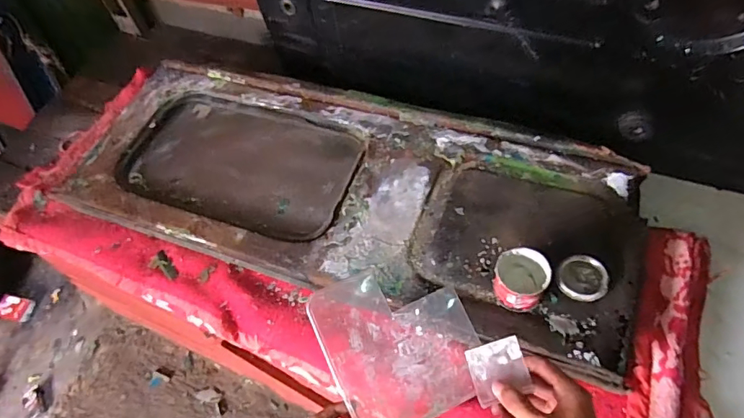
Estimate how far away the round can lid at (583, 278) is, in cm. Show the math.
Edge pixels: (556, 278), (609, 278)
Actual size ≈ 7.8 cm
Apparent size = 609 - 556 = 53 px
Focal length ≈ 480 px
Depth = focal length * actual size / apparent size = 480 * 7.8 / 53 = 70.6 cm
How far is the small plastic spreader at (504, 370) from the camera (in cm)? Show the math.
Edge pixels: (478, 346), (496, 403)
Actual size ≈ 6.0 cm
Apparent size = sqrt((496 - 478)^2 + (403 - 346)^2) = 60 px
Depth = focal length * actual size / apparent size = 480 * 6.0 / 60 = 48.0 cm
